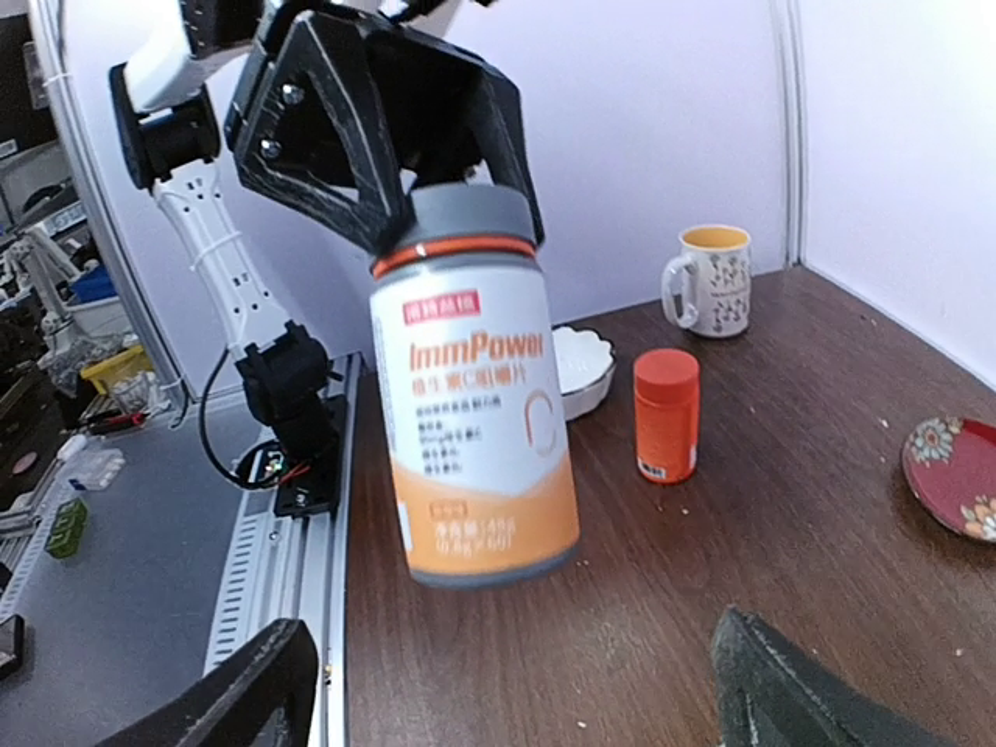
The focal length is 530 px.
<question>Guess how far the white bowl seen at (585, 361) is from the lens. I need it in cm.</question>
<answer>Maybe 55.5 cm.</answer>
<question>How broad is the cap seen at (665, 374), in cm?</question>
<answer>My estimate is 5.0 cm.</answer>
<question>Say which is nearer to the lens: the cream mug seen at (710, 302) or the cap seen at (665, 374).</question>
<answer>Closer: the cap</answer>
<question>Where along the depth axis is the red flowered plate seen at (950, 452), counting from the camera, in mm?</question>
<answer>About 365 mm.</answer>
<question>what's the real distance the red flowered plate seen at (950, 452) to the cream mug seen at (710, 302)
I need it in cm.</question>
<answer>roughly 32.0 cm</answer>
